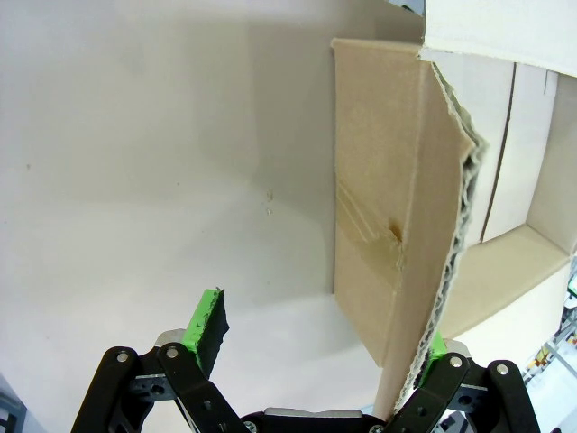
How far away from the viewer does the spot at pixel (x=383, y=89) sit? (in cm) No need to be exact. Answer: about 16 cm
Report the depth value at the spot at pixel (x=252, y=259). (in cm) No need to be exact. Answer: about 29 cm
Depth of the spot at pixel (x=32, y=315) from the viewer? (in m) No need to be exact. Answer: about 0.24 m
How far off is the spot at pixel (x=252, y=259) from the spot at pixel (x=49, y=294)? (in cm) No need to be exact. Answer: about 20 cm
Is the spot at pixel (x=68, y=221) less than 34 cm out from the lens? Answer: yes
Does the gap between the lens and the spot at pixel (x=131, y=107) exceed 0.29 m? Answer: no
